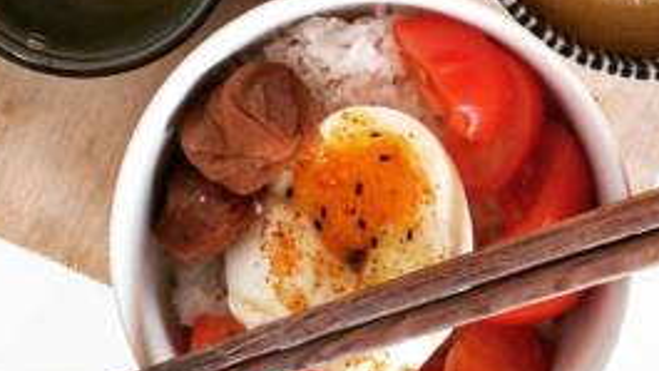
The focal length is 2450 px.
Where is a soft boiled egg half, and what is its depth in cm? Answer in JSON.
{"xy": [354, 232], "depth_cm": 62.2}
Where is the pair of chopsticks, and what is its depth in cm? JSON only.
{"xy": [423, 305], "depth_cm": 53.8}
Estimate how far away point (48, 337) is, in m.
0.710
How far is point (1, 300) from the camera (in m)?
0.710
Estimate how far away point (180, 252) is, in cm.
62.2
